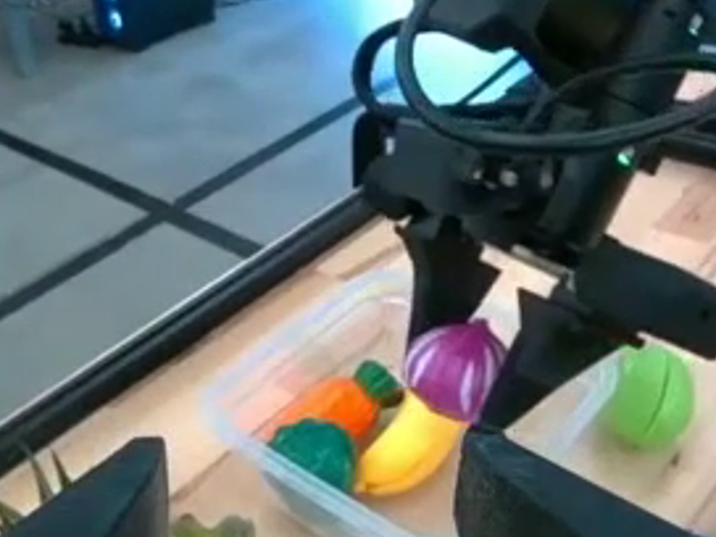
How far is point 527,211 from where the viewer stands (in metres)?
0.38

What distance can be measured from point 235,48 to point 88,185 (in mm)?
1119

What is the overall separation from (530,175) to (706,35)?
101 mm

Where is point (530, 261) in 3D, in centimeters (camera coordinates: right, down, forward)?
(7.5, -0.2, 40.2)

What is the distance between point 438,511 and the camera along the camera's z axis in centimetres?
47.0

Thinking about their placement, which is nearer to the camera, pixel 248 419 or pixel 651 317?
pixel 651 317

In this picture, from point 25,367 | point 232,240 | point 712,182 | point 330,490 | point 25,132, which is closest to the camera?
point 330,490

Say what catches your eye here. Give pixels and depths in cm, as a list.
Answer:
- onion (454,367): 40.0 cm

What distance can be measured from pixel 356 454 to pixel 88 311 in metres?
1.72

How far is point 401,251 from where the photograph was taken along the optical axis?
0.68m

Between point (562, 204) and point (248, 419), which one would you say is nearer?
point (562, 204)

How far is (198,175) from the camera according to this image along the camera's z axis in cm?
259.4

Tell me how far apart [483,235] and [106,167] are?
8.076 ft

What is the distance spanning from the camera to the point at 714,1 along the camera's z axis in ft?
1.28

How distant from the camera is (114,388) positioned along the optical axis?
556mm

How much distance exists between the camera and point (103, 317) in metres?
2.02

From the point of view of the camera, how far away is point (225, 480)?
19.46 inches

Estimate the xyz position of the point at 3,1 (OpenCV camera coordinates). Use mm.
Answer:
(-1354, -1025, 3149)
